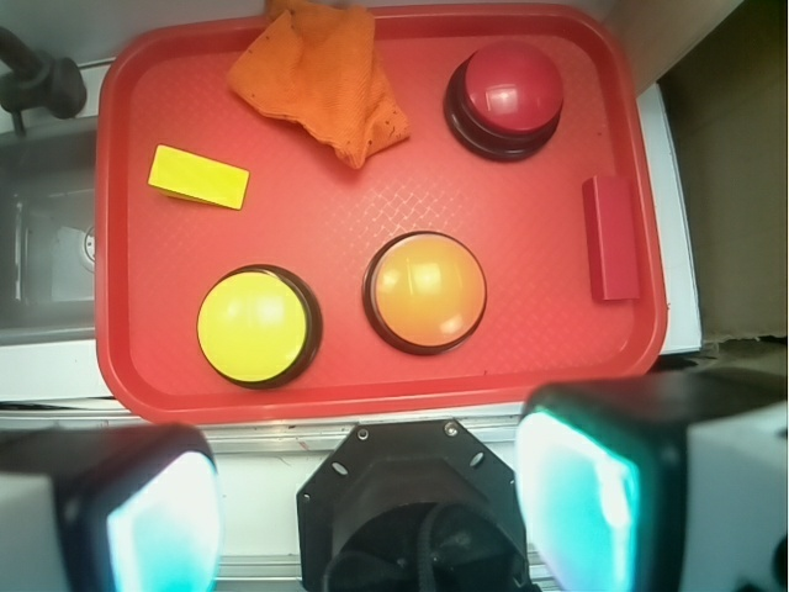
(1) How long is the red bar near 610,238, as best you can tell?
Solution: Best guess, 9.1 centimetres.
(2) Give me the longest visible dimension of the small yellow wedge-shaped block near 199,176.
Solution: around 6.4 centimetres
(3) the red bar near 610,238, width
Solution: Probably around 3.6 centimetres.
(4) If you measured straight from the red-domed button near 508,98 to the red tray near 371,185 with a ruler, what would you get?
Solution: That's roughly 11.3 centimetres.
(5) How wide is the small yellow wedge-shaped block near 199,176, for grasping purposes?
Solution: Around 3.2 centimetres across.
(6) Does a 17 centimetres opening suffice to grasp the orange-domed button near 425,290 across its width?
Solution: Yep
